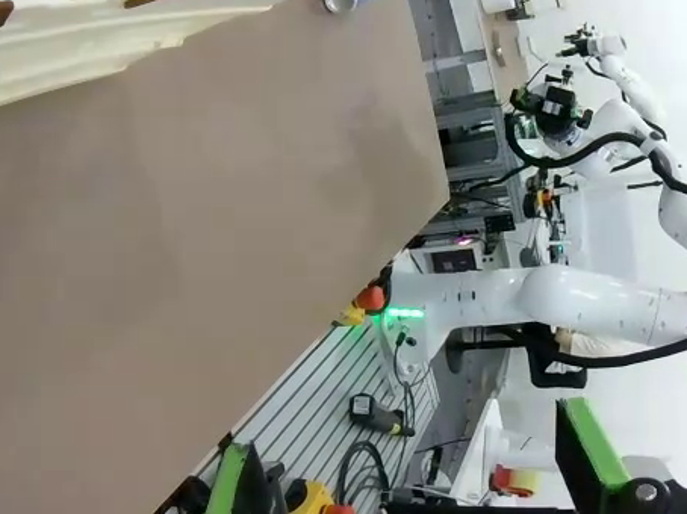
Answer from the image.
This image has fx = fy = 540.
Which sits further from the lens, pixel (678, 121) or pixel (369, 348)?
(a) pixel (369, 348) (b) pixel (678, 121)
(b)
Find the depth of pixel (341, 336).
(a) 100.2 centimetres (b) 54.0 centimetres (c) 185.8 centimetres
(a)
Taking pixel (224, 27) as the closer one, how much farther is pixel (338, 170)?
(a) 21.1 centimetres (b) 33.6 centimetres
(a)
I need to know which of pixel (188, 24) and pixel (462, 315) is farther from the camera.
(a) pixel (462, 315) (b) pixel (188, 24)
(a)
